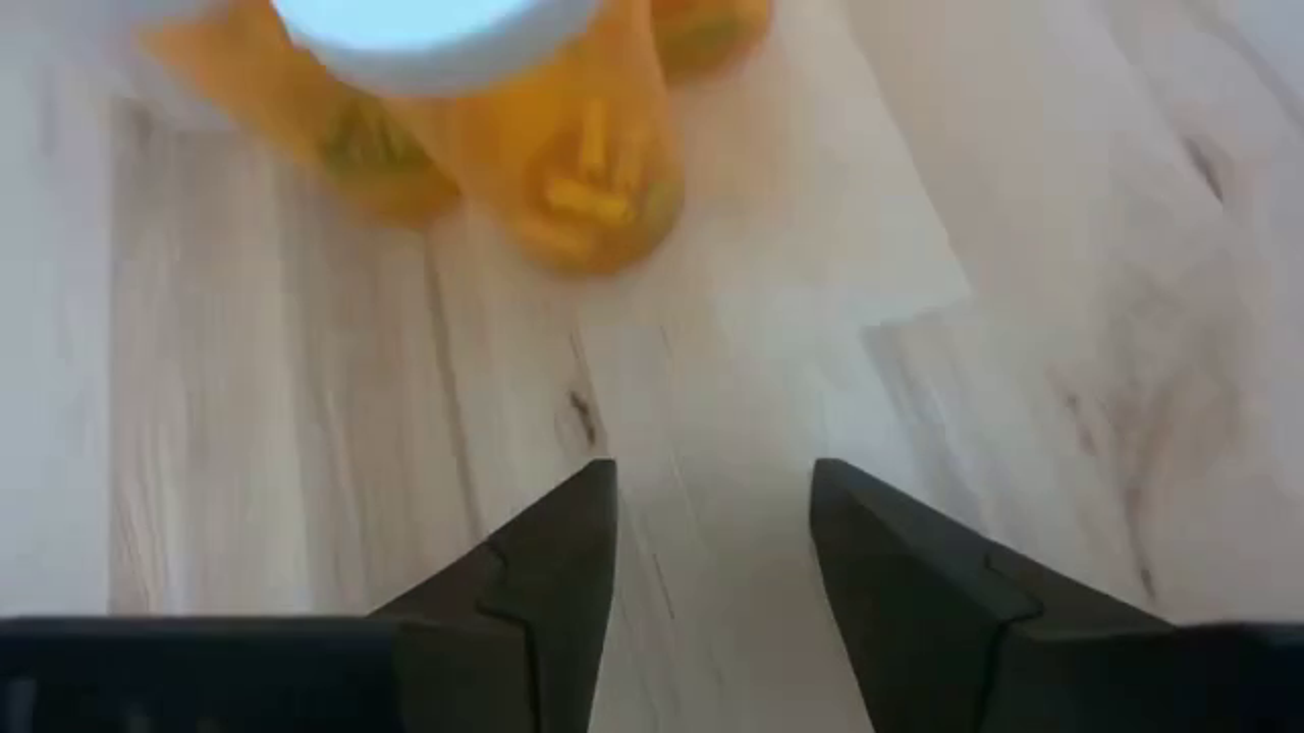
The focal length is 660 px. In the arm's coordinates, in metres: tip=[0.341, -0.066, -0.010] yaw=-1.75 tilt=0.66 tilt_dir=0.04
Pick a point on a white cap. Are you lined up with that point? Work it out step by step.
White cap: at (404, 47)
Spot straight below the gripper: (719, 485)
Gap right in the image: about -0.028 m
Gap up in the image: about 0.041 m
Image right, in the arm's axes = (cos(yaw), sin(yaw)) = (cos(-1.75), sin(-1.75)) = (-0.178, -0.984)
Image up, in the arm's axes = (-sin(yaw), cos(yaw)) = (0.984, -0.178)
Move = gap right * image right + gap up * image up = -0.028 * (-0.178, -0.984) + 0.041 * (0.984, -0.178) = (0.045, 0.020) m
Goal = tip + move = (0.341, -0.066) + (0.045, 0.020) = (0.386, -0.046) m
Length of the move = sqrt(0.045^2 + 0.020^2) = 0.049 m
Lined up (within 0.02 m)? 0.049 >= 0.02, so no
